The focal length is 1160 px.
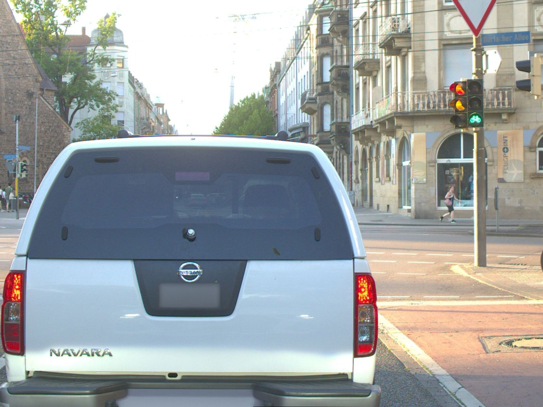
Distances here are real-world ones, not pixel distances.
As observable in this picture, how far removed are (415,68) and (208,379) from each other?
5068 cm

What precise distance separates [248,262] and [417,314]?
8.40 metres

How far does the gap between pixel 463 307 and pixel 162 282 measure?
909cm

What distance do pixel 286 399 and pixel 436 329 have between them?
7046 millimetres

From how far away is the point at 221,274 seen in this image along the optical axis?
17.3 feet

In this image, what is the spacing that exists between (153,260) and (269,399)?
0.82 m

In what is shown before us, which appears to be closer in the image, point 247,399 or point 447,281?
point 247,399

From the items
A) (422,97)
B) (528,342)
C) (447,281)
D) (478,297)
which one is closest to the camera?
(528,342)

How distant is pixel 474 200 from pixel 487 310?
3829cm

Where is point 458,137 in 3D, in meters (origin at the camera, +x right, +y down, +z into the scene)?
(8.22, -2.88, 51.14)

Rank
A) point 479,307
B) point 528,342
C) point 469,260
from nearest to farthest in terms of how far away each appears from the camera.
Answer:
point 528,342
point 479,307
point 469,260

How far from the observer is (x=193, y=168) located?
544 cm

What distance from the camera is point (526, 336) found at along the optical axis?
1121 centimetres

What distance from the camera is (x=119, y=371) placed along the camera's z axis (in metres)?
5.26

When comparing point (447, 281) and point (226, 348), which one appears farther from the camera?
point (447, 281)

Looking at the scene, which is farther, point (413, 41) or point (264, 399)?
point (413, 41)

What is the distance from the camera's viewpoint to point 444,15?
167 ft

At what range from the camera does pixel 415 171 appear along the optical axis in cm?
5603

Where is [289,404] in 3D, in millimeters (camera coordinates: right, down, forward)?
(81, 894, 5215)

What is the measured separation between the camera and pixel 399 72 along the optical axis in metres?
60.0

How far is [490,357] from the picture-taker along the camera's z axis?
1024 cm

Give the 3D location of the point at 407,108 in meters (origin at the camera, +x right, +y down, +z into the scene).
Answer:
(6.57, -4.54, 56.18)

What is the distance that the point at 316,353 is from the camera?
5244mm
